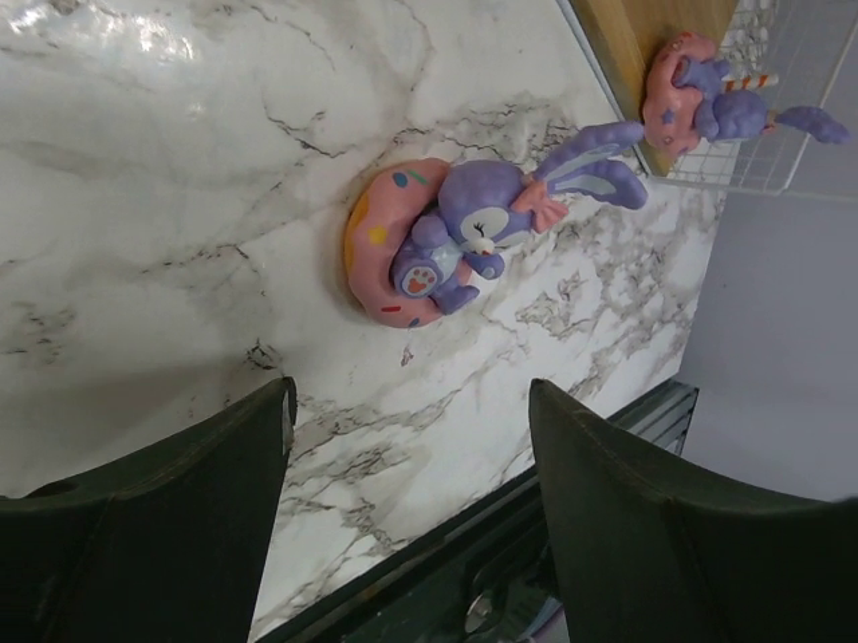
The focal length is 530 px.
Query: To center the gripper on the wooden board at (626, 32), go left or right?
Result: right
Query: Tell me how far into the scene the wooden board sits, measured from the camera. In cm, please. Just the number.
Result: 25.1
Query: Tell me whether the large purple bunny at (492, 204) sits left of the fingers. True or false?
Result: false
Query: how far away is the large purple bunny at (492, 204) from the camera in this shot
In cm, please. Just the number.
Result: 16.1
